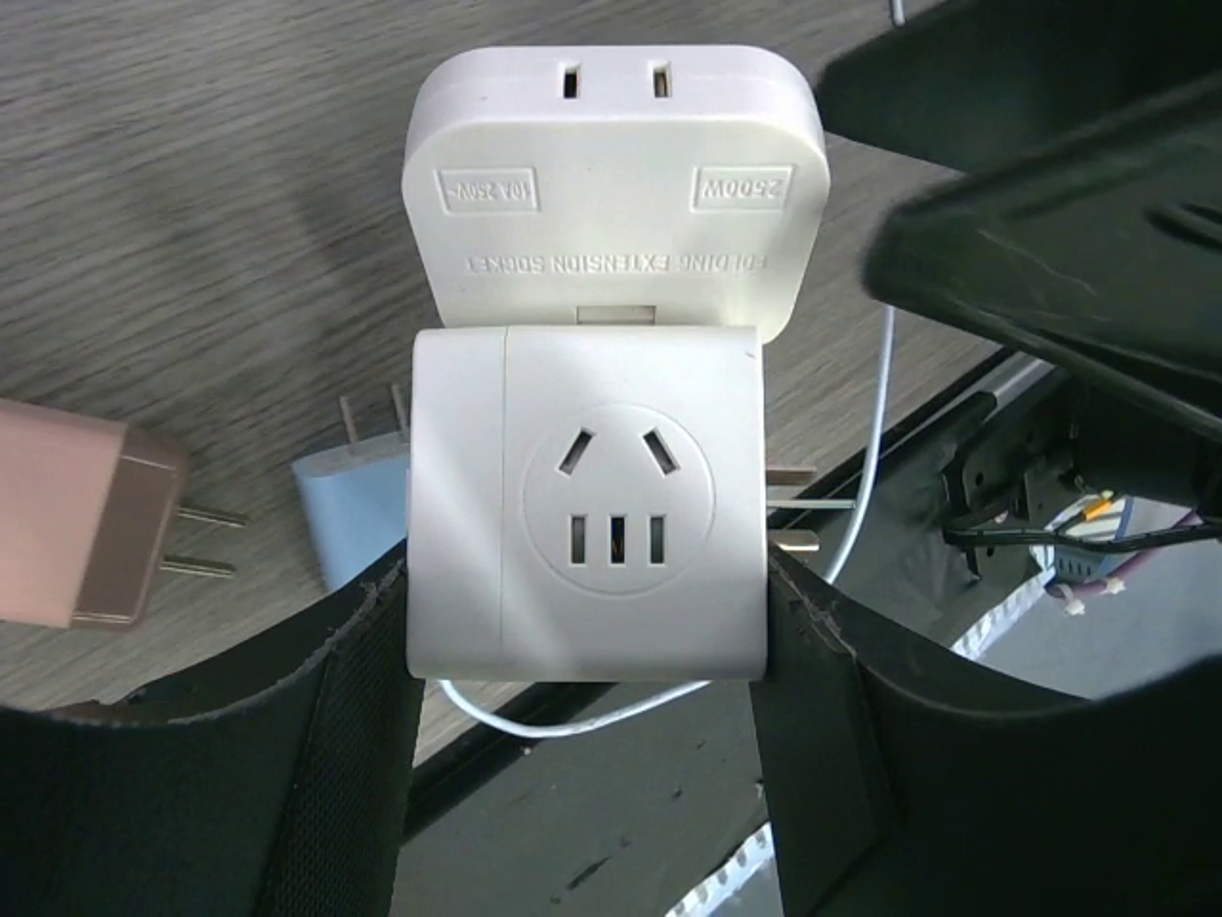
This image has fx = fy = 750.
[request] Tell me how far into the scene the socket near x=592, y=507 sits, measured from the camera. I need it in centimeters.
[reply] Around 11.9 centimeters.
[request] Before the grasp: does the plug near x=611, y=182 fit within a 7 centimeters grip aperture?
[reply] Yes
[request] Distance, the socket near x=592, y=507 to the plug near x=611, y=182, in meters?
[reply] approx 0.049 meters
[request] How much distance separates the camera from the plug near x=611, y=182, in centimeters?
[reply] Looks like 10.9 centimeters.
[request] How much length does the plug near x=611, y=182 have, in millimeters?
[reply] close to 62 millimeters
